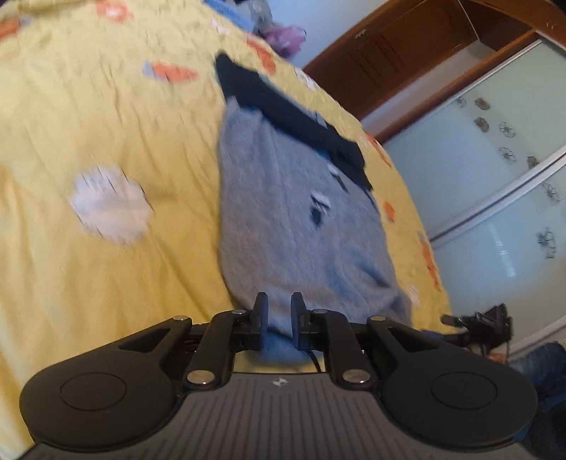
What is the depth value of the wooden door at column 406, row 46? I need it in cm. 187.9 cm
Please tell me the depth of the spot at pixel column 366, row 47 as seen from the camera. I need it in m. 1.937 m
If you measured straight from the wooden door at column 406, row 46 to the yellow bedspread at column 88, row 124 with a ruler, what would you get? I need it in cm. 283.5 cm
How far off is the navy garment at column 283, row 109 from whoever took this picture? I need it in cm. 43.9 cm
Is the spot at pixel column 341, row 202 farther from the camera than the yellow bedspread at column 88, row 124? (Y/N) Y
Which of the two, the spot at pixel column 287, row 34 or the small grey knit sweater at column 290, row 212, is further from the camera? The spot at pixel column 287, row 34
